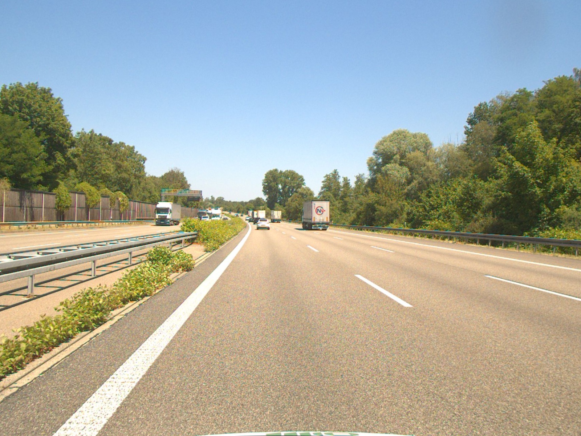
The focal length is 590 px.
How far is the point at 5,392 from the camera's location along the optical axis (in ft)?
17.3

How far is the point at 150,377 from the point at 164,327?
2675mm

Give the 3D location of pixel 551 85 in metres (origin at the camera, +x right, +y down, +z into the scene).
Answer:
(30.41, -14.76, 68.78)

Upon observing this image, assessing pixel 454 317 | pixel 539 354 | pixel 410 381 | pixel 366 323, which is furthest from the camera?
pixel 454 317

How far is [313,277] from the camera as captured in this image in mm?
15604

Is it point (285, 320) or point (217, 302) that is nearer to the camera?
point (285, 320)

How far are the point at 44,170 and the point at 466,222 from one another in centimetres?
4135

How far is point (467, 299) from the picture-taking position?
37.9 feet

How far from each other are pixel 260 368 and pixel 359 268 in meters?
12.7

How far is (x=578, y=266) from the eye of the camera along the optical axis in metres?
19.9

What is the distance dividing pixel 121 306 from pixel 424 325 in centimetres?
503

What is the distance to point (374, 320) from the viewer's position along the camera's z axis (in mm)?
8951

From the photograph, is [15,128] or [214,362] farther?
[15,128]

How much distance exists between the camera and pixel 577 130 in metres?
68.3

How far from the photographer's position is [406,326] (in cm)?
853

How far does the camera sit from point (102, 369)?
5.85 metres

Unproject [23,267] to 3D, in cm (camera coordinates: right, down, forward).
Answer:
(-439, 78, 959)

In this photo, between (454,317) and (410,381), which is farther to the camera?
(454,317)

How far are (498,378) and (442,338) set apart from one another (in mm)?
1941

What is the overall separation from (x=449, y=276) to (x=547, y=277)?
2.73 m

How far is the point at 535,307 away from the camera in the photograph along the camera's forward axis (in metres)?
10.5

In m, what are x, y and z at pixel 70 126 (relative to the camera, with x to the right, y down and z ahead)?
(-25.70, -10.11, 67.96)

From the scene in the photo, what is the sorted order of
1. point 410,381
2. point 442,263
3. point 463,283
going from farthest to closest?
1. point 442,263
2. point 463,283
3. point 410,381
